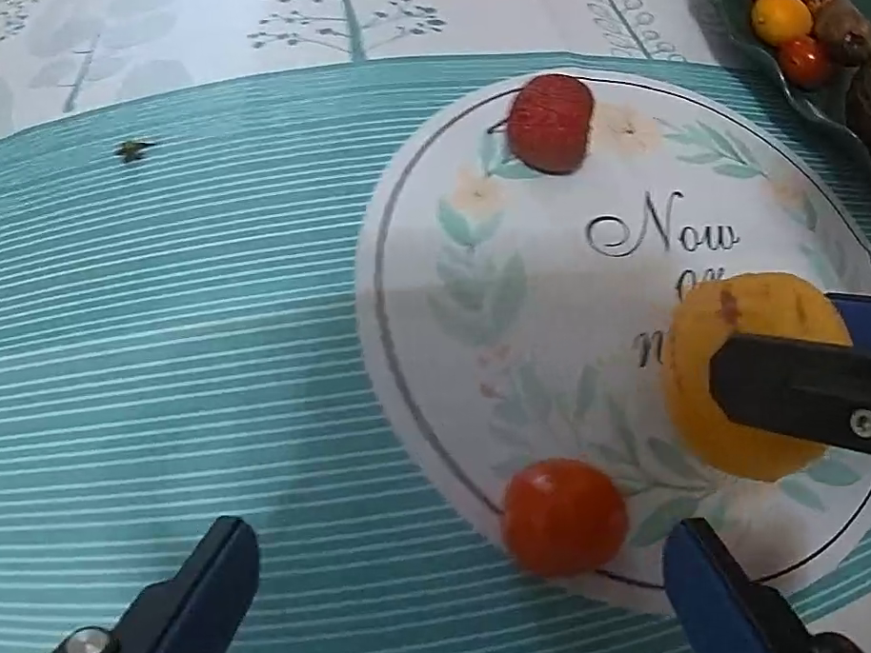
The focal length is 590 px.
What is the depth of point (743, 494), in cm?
15.1
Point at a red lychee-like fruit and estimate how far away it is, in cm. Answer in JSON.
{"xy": [550, 123], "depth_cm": 16.9}
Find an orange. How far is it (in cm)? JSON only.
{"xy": [693, 388], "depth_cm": 12.3}
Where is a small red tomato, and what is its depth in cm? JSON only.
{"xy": [562, 515], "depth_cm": 12.2}
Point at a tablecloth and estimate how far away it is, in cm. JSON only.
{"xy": [307, 265], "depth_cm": 16.8}
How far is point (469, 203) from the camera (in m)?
0.181
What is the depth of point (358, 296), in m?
0.164
